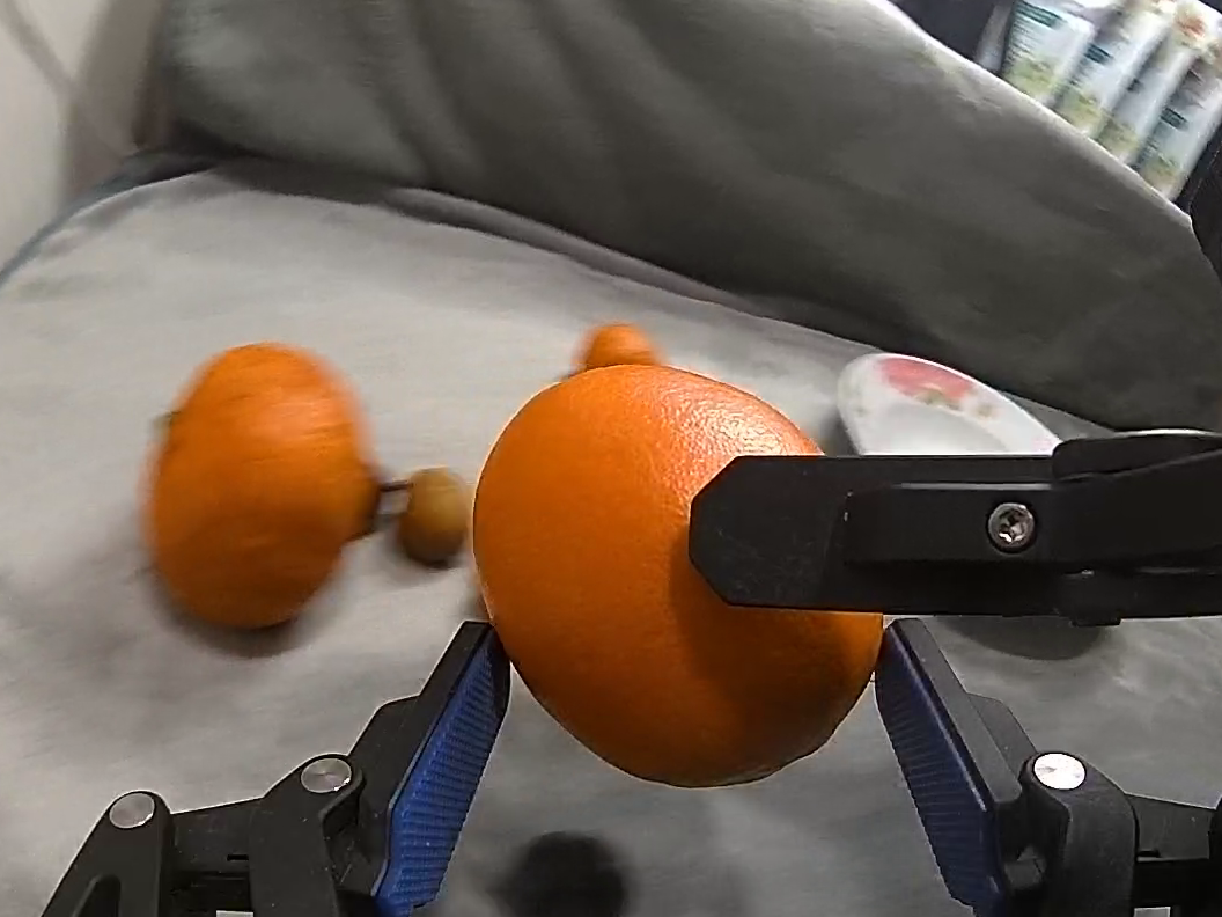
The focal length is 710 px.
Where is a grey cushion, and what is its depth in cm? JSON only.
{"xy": [593, 60], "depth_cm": 31.6}
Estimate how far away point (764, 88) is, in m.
0.332
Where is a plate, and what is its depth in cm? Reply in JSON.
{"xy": [940, 408], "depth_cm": 38.3}
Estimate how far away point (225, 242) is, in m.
0.275
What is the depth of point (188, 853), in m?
0.057
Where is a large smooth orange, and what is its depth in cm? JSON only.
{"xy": [616, 512], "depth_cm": 9.6}
